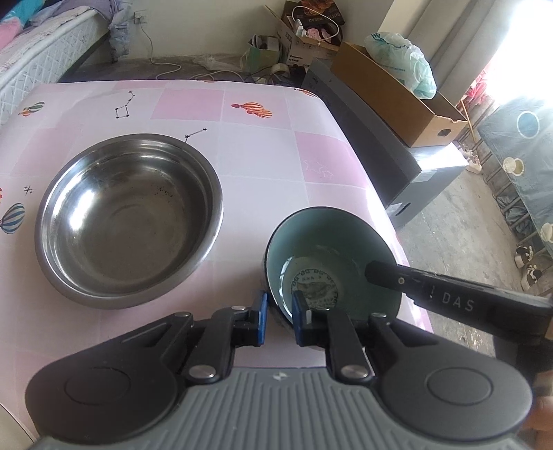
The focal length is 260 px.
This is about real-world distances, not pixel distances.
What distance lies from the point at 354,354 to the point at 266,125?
33.2 centimetres

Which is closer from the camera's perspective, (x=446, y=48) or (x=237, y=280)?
(x=237, y=280)

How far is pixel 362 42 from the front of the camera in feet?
3.13

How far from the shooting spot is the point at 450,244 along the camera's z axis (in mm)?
1070

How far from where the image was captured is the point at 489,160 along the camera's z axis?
5.096 ft

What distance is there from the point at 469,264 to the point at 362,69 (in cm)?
106.6

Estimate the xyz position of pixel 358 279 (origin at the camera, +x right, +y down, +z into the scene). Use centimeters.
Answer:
(6.5, 3.5, 20.1)

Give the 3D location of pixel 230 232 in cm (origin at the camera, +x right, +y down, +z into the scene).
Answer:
(-4.6, -0.4, 24.1)

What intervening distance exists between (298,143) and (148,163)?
199mm

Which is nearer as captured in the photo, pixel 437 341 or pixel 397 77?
pixel 437 341

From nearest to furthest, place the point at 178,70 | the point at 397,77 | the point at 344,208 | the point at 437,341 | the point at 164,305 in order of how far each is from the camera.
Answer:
the point at 437,341, the point at 164,305, the point at 344,208, the point at 397,77, the point at 178,70

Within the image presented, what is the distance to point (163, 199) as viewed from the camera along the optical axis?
227 millimetres

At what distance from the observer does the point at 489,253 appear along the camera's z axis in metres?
1.16

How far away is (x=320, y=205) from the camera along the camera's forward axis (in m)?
0.29

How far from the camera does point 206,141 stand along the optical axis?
0.29 metres

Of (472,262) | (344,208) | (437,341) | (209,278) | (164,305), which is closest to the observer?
(437,341)

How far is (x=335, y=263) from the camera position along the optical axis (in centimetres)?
21.0

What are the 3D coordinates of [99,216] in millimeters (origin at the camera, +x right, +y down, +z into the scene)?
(-169, -19, 200)

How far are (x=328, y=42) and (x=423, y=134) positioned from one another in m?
0.93

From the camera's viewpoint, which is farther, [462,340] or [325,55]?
[325,55]

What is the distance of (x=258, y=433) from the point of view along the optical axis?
0.04 m

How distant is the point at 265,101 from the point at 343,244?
284 millimetres
